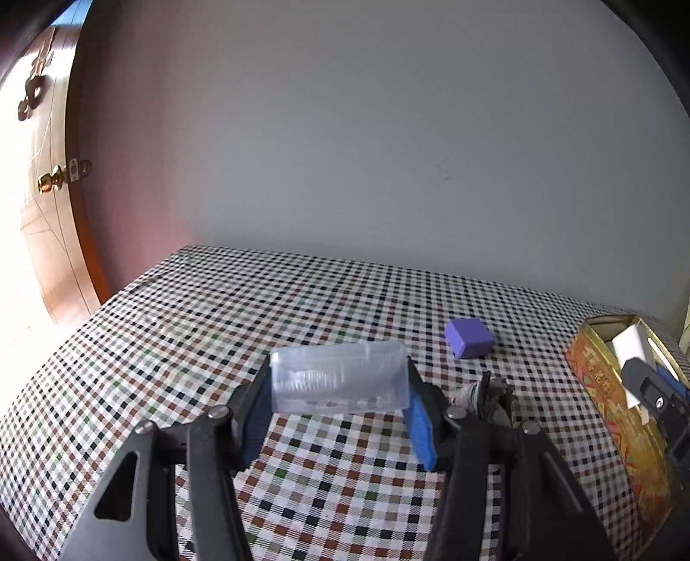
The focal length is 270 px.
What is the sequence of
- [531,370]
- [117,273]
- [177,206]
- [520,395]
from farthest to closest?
1. [117,273]
2. [177,206]
3. [531,370]
4. [520,395]

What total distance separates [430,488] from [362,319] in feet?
0.616

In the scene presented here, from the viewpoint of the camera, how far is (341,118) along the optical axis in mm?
319

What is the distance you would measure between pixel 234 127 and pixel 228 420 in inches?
17.35

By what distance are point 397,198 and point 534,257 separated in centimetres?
25.7

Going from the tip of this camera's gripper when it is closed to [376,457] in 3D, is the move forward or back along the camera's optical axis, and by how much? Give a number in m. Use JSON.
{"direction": "forward", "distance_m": 0.024}

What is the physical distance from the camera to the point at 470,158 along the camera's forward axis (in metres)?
0.307

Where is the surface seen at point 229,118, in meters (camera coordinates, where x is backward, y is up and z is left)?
(-0.340, 0.292, 0.180)

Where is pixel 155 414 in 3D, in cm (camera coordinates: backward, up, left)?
(-16.1, -9.8, 14.8)

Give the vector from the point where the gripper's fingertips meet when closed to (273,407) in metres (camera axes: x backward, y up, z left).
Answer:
(0.031, -0.012, 0.026)

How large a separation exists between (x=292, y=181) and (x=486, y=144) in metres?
0.300

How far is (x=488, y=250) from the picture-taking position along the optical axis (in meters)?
0.370

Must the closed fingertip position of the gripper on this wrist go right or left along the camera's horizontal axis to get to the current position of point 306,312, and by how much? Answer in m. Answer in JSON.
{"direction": "left", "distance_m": 0.035}

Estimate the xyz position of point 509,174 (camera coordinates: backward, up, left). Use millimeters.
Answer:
(-301, 177, -253)

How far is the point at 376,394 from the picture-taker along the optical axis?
89 millimetres

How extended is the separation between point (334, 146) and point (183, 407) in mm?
370

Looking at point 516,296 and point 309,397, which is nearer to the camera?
point 309,397

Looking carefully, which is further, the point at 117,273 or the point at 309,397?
the point at 117,273

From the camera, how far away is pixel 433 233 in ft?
1.244

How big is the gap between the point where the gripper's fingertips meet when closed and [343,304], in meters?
0.182

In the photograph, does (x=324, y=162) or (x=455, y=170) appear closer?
(x=455, y=170)

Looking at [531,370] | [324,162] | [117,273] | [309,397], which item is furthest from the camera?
[117,273]

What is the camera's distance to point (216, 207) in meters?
0.429

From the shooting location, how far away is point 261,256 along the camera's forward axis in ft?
1.347

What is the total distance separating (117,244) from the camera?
527mm

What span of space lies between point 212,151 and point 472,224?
44.6 centimetres

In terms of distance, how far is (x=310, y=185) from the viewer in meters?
0.381
